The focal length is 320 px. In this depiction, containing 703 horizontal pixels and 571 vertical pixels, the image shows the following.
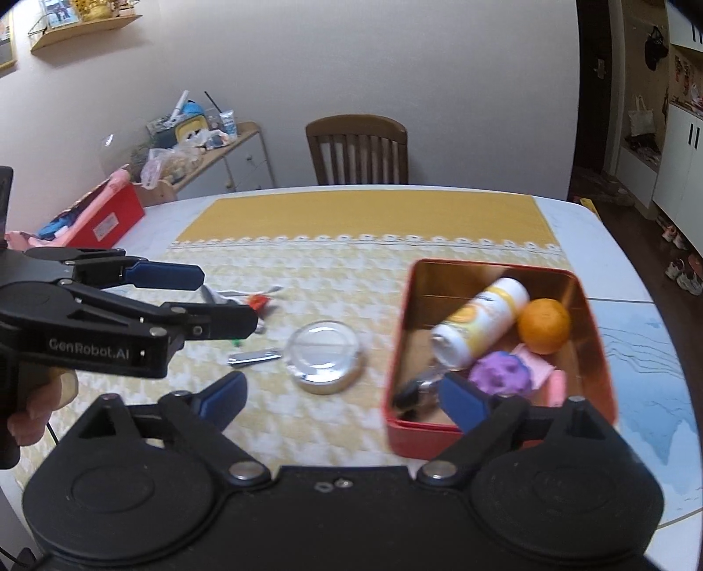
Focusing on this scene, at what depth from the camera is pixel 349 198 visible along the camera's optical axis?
1.923 feet

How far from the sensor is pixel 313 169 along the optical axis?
1301mm

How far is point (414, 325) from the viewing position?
1.107 feet

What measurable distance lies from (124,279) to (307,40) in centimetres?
119.3

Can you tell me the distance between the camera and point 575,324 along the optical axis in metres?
0.273

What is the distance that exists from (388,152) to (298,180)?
1.522 ft

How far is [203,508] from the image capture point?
43mm

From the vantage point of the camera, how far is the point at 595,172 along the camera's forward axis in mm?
2103

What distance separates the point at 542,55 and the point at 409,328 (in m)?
1.180

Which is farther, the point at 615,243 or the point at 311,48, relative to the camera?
the point at 311,48

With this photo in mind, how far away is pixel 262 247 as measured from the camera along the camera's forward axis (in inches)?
20.07

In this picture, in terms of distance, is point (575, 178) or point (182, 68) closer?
point (182, 68)

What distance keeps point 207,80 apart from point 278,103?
0.345 m

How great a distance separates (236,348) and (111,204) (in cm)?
59.8

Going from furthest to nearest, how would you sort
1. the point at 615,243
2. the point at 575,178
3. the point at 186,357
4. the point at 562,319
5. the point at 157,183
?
1. the point at 575,178
2. the point at 157,183
3. the point at 615,243
4. the point at 186,357
5. the point at 562,319

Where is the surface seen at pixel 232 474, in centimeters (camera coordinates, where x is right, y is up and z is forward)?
(-2.1, -3.3, 5.3)

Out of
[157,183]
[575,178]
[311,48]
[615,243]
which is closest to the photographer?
[615,243]

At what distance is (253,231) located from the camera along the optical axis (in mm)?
550

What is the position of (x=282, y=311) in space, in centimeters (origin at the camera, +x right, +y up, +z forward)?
(-7.5, -1.4, 39.2)

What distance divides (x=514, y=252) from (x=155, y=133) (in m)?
1.167

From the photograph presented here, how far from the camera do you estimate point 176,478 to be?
0.160 feet

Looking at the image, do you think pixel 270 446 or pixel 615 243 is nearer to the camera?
pixel 270 446

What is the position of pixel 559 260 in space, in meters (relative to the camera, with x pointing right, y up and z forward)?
(0.299, 0.055, 0.383)
